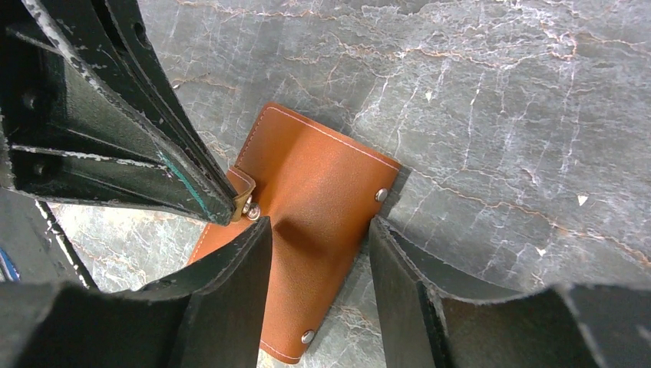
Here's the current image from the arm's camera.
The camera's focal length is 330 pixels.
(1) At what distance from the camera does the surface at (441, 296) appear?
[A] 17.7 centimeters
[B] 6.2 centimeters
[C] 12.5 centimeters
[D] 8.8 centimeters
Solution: [B] 6.2 centimeters
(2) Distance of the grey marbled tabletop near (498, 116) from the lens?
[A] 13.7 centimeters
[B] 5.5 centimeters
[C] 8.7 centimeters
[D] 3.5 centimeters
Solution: [A] 13.7 centimeters
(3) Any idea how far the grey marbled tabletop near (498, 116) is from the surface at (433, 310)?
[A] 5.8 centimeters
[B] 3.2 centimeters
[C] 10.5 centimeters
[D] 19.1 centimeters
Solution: [C] 10.5 centimeters
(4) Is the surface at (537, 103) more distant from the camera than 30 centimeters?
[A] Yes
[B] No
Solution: [B] No
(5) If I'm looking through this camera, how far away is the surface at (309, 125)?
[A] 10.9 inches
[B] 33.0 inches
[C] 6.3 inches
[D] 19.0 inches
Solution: [C] 6.3 inches
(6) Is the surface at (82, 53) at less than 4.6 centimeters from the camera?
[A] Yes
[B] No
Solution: [B] No
